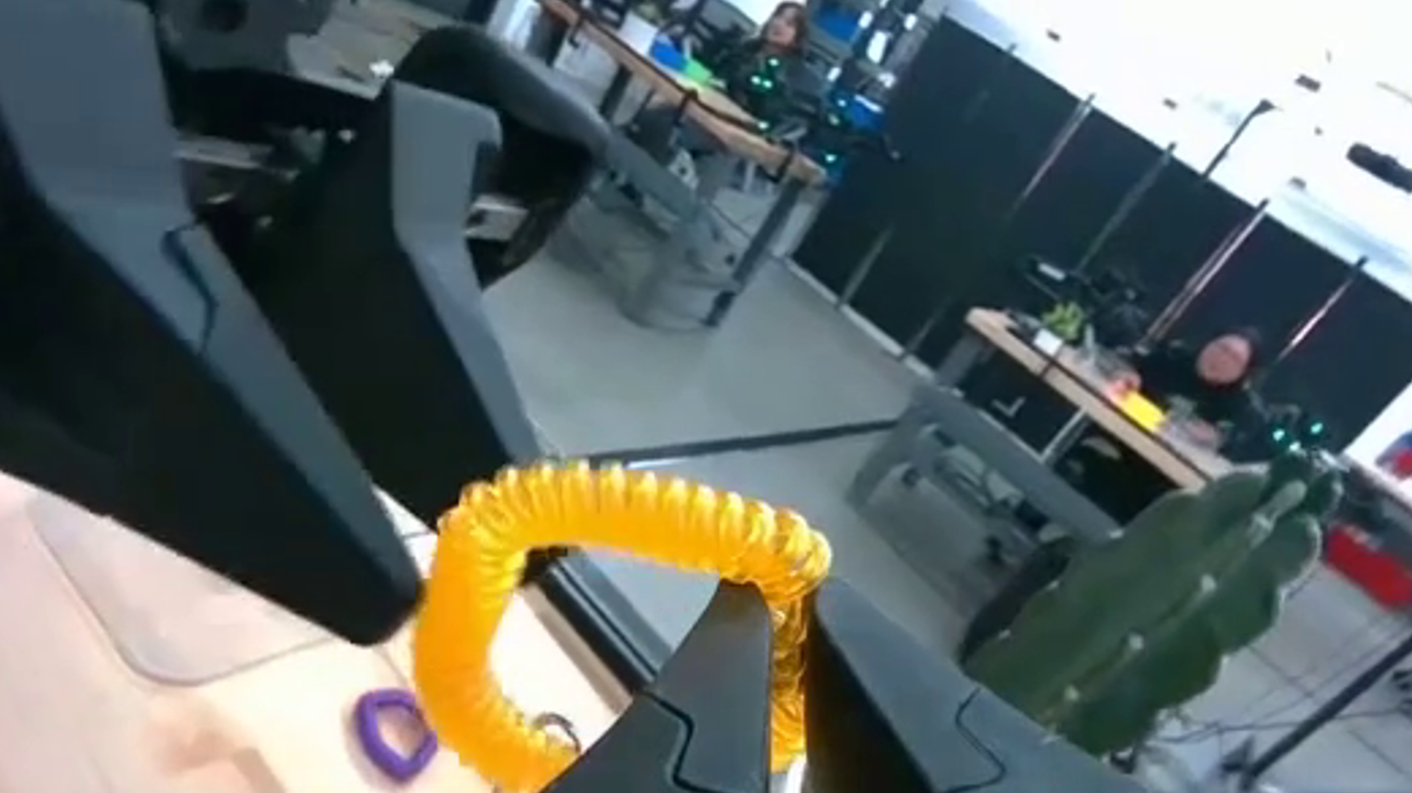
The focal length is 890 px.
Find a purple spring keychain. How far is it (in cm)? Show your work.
Position in the image: (389, 702)
Edge pixels: (370, 690), (415, 774)
Apparent size = √((415 - 370)² + (774 - 690)²) = 95 px
Actual size ≈ 5.3 cm
Depth = focal length · actual size / apparent size = 890 · 5.3 / 95 = 49.7 cm
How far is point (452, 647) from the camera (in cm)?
10.3
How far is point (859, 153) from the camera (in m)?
4.92
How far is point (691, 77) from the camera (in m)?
3.59
